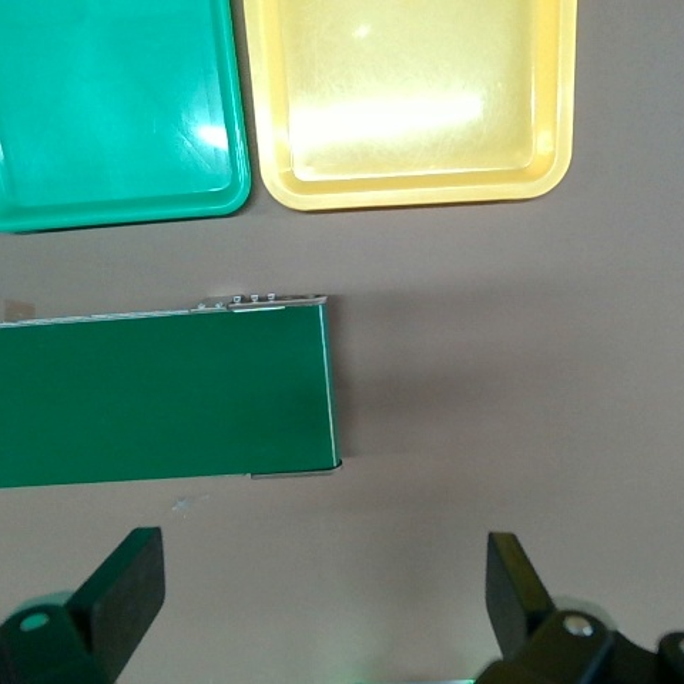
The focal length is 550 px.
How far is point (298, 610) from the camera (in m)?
0.620
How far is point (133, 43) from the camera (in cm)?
47.1
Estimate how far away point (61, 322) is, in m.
0.464
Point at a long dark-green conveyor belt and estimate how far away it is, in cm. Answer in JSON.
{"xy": [123, 399], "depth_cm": 47.9}
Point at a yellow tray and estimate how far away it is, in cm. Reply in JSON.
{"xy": [408, 101], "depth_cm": 48.0}
